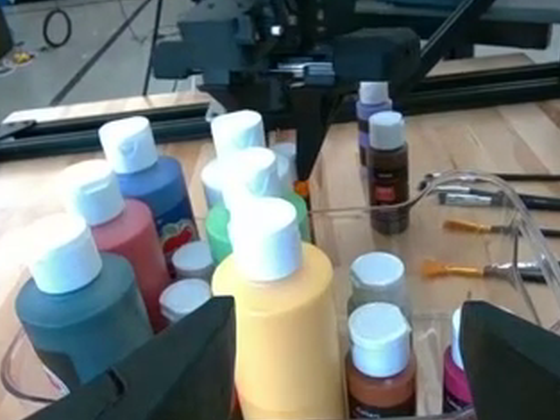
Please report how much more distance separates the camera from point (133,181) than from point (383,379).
Approx. 62 mm.

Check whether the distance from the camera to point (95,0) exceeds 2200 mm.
Yes.

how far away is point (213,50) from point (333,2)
Approx. 679 mm.

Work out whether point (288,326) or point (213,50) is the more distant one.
Point (213,50).

